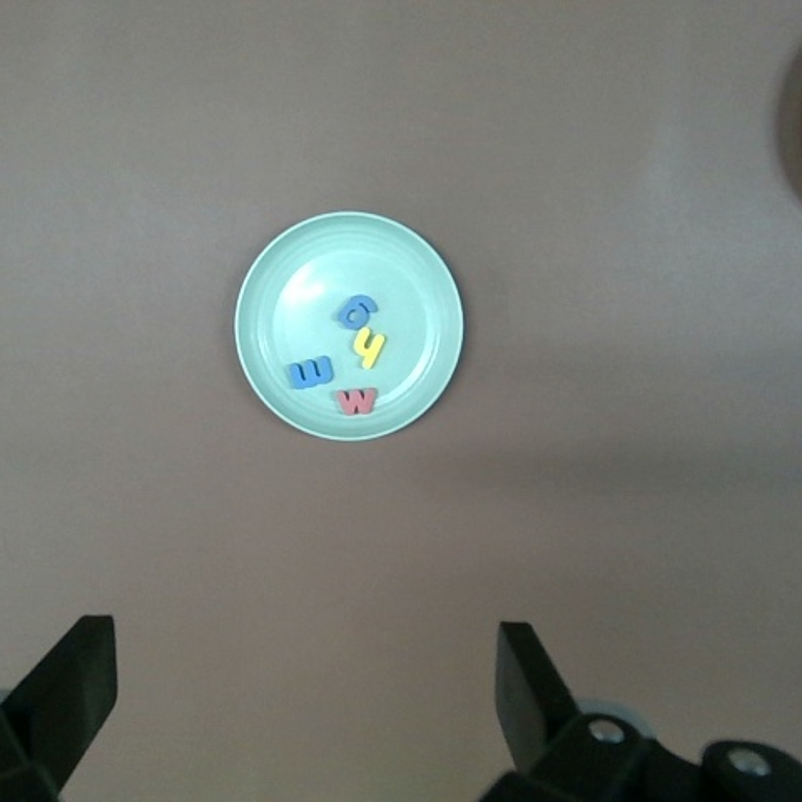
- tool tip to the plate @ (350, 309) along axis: 0.42 m.
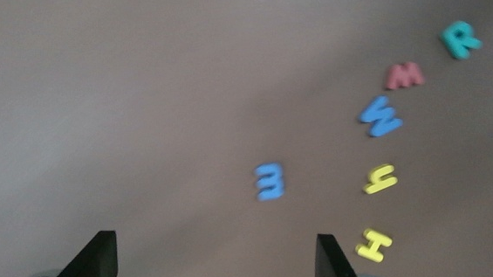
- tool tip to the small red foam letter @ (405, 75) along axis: 0.19 m.
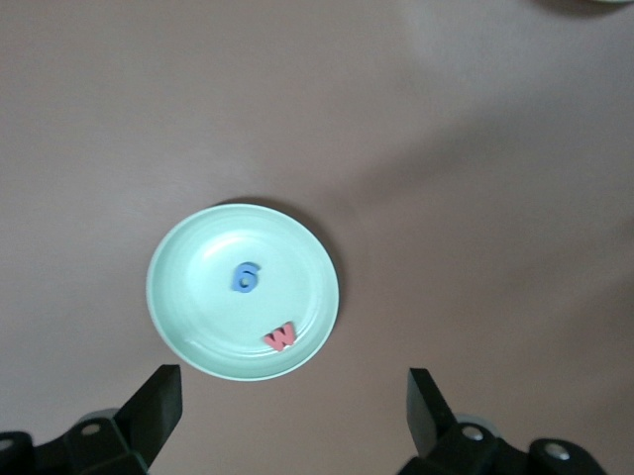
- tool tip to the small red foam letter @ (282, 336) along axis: 0.26 m.
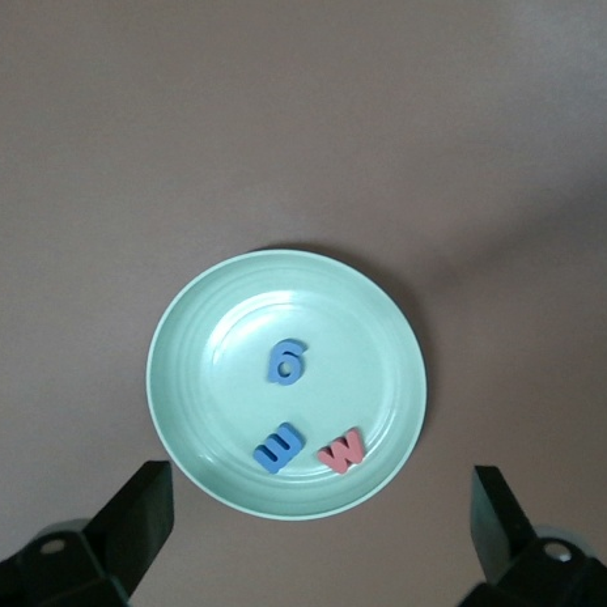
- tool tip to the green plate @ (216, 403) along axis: 0.22 m.
